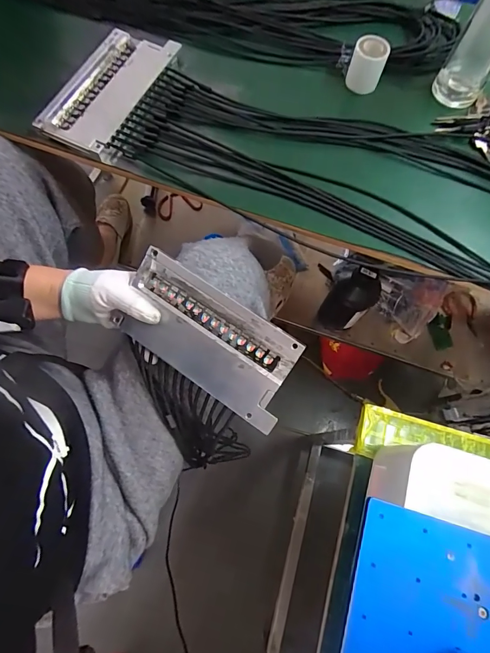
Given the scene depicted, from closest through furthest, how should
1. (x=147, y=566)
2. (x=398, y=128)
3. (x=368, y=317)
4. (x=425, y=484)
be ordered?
(x=425, y=484) < (x=398, y=128) < (x=368, y=317) < (x=147, y=566)

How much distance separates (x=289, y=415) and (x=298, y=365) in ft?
0.520

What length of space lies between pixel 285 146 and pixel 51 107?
31.3 cm

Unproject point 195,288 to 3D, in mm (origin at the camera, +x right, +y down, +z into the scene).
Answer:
(-54, -41, 404)

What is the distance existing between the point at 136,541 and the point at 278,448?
0.706 m

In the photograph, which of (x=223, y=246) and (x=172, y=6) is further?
(x=172, y=6)

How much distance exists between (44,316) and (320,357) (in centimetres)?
87.9

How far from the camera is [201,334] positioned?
40.4cm

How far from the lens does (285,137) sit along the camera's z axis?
0.514 meters

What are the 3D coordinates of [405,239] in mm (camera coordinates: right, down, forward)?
(201, -109, 465)

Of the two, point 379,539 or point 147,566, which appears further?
point 147,566

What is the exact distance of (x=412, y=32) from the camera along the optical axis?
0.567 metres

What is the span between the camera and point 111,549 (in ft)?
1.326

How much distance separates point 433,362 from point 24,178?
875mm

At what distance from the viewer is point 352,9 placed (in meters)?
0.575

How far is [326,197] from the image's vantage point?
0.486 metres

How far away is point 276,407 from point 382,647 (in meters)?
0.828

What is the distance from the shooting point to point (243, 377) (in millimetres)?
393

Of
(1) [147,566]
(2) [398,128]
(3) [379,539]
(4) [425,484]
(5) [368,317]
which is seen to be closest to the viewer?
(3) [379,539]

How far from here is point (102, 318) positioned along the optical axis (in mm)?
434

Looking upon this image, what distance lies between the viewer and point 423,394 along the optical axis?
112.3 cm

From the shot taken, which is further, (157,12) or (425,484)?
(157,12)

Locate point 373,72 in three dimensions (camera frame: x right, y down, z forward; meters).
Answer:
(0.176, -0.348, 0.509)
